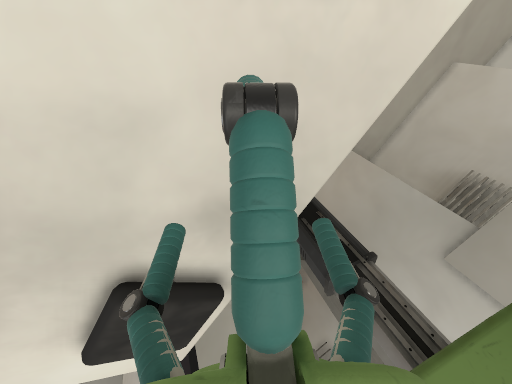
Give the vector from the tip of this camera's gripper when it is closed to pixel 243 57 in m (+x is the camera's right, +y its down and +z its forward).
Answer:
(-0.005, -0.100, 0.027)

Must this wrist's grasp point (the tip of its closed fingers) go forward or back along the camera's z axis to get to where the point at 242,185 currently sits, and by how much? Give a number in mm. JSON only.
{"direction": "back", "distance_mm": 90}

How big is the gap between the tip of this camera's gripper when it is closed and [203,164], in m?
0.083

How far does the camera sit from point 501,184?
112.0 cm

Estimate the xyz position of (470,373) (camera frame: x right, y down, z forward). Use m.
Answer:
(0.253, 0.214, 0.254)

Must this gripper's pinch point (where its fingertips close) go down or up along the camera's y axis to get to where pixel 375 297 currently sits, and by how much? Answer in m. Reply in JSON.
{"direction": "down", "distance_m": 0.053}

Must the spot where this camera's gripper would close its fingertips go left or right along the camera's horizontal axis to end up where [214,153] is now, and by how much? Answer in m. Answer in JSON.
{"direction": "left", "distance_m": 0.034}

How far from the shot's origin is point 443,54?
141.4 centimetres

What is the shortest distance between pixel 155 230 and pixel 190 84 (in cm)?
14.3

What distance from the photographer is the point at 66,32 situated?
11.8 cm

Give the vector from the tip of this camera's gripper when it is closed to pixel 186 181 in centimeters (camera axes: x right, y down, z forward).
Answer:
(-6.1, -1.0, 6.8)

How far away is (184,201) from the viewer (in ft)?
0.693

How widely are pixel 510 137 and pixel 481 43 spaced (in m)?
0.807

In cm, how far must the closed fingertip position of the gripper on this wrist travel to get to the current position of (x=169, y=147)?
8.8

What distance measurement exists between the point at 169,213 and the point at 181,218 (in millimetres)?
14

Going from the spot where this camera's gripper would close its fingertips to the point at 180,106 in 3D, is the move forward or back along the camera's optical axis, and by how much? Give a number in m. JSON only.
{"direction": "forward", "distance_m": 0.030}

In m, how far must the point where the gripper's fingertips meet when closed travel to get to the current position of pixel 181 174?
0.090

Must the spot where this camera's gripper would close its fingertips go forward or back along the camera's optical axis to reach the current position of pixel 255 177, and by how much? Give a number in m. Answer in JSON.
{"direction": "back", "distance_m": 0.091}

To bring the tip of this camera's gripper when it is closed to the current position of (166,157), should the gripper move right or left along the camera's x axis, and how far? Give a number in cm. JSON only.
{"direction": "left", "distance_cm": 7.1}

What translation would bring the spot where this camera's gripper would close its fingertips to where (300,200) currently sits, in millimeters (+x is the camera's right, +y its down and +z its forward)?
(62, 10, 148)
